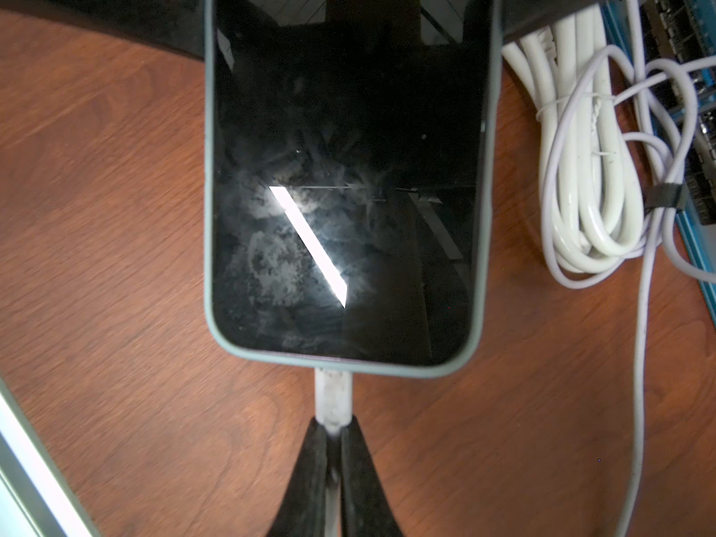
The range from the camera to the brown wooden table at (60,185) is 14cm.
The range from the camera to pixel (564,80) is 15cm.
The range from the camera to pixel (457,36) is 7cm.
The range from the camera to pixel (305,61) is 8cm.
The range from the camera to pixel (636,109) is 19cm.
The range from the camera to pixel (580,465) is 18cm.
